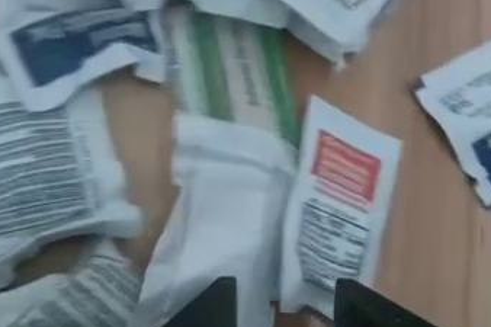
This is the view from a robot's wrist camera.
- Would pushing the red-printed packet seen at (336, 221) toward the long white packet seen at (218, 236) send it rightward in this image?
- no
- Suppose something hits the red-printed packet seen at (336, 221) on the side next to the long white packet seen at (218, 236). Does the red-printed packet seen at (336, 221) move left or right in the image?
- right
